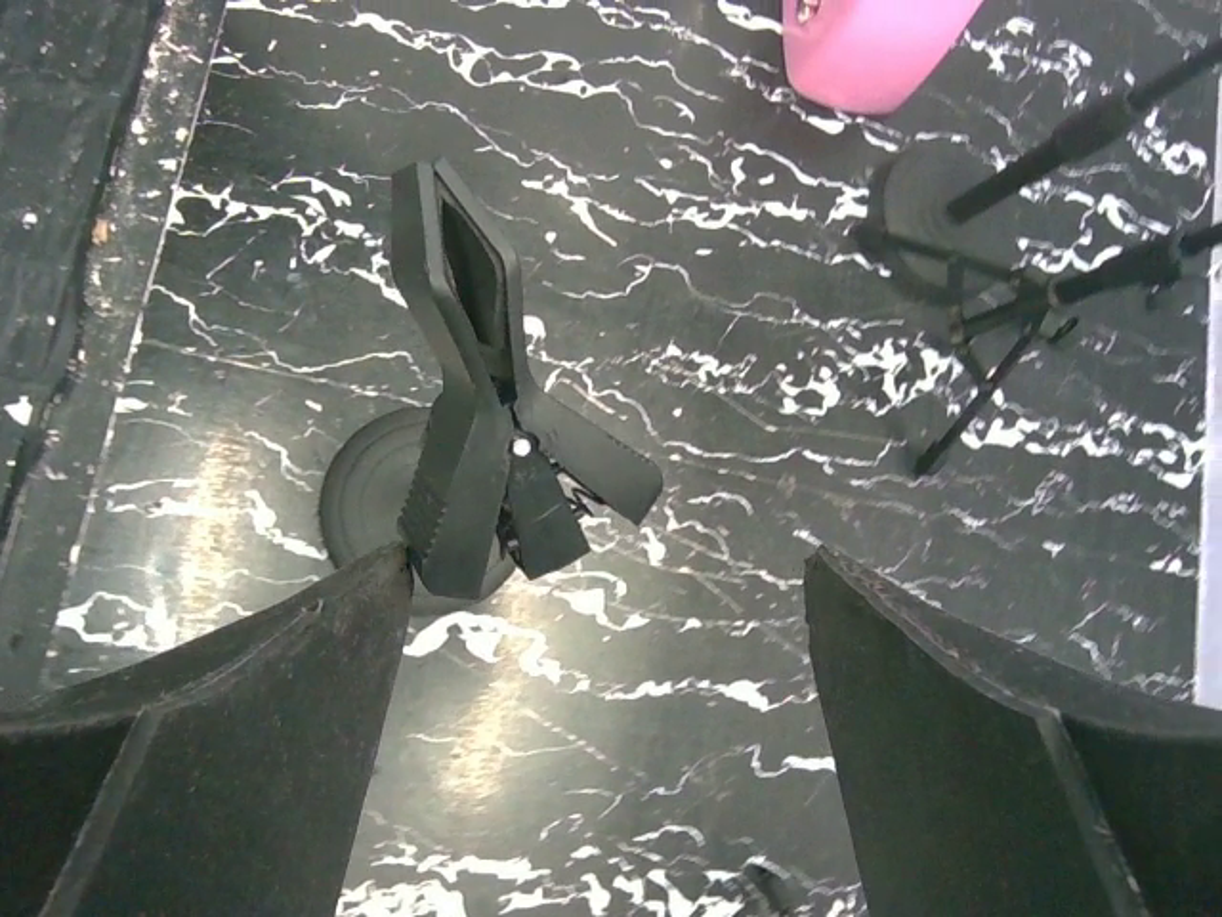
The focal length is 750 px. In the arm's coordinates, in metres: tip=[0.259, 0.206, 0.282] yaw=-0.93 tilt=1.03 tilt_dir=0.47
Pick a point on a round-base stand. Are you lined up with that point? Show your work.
Round-base stand: pixel (367, 482)
Where the gripper would land if it went straight down: (470, 571)
Error right in the image ≈ -0.055 m
Error up in the image ≈ 0.046 m
Image right, in the arm's axes = (cos(yaw), sin(yaw)) = (cos(-0.93), sin(-0.93)) = (0.598, -0.802)
Image up, in the arm's axes = (-sin(yaw), cos(yaw)) = (0.802, 0.598)
Move = error right × image right + error up × image up = -0.055 × (0.598, -0.802) + 0.046 × (0.802, 0.598) = (0.004, 0.072) m
Target = tip + move = (0.259, 0.206) + (0.004, 0.072) = (0.263, 0.278) m
Distance to move = √(0.004² + 0.072²) = 0.072 m
Lined up (within 0.02 m)? 0.072 ≥ 0.02, so no
